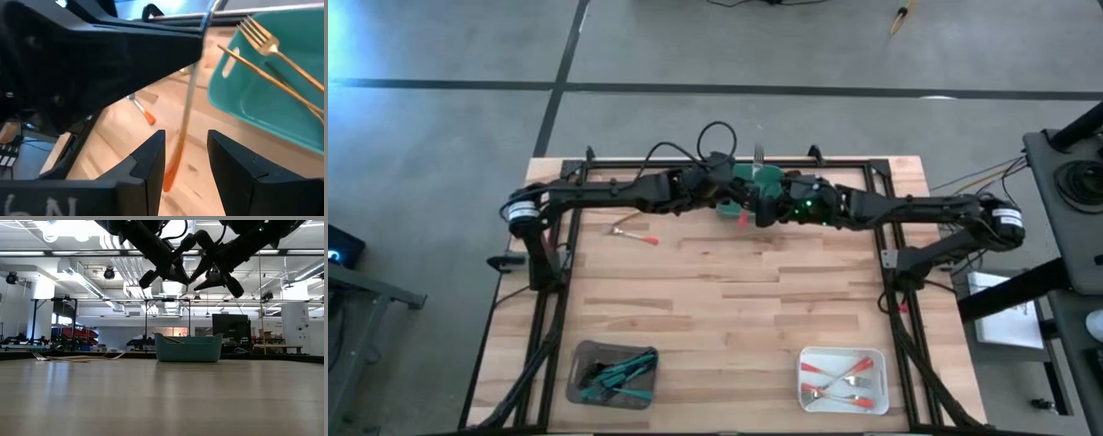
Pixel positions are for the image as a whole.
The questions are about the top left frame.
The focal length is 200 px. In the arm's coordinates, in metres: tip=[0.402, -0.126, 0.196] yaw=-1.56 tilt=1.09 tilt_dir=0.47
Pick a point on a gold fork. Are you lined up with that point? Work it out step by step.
Gold fork: at (263, 36)
Spot straight below the gripper: (286, 187)
Offset right in the image: about 0.039 m (measured parallel to the ground, though from here the point appears left of the landing spot)
Offset up in the image: about 0.178 m
Image right, in the arm's axes = (cos(yaw), sin(yaw)) = (cos(-1.56), sin(-1.56)) = (0.011, -1.000)
Image up, in the arm's axes = (-sin(yaw), cos(yaw)) = (1.000, 0.011)
Move = offset right * image right + offset up * image up = 0.039 * (0.011, -1.000) + 0.178 * (1.000, 0.011) = (0.178, -0.037) m
Goal = tip + move = (0.402, -0.126) + (0.178, -0.037) = (0.580, -0.163) m
Length of the move = sqrt(0.178^2 + (-0.037)^2) = 0.182 m
Lined up (within 0.02 m)? 0.182 >= 0.02, so no
